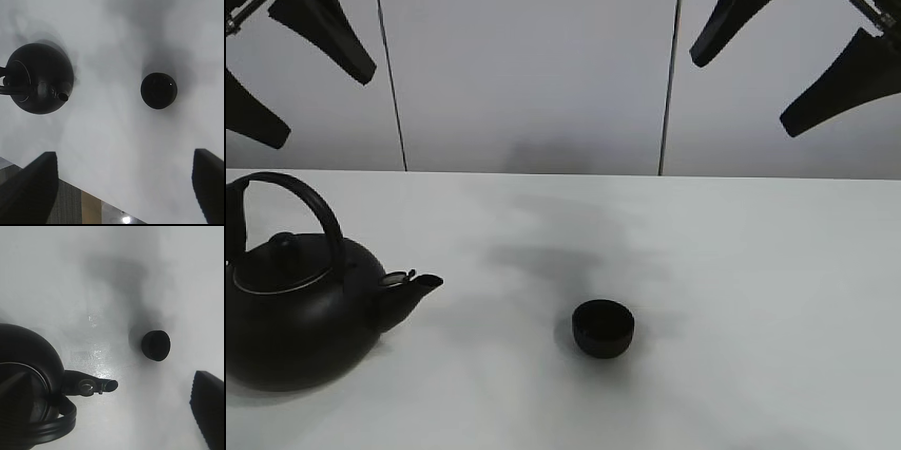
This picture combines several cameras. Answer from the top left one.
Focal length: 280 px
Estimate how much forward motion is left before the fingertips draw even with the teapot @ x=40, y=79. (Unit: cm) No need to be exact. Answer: 28cm.
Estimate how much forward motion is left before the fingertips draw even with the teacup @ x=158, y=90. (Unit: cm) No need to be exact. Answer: 23cm.
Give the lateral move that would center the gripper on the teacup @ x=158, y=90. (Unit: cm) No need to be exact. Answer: 5cm to the right.
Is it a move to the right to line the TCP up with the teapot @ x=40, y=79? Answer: No.
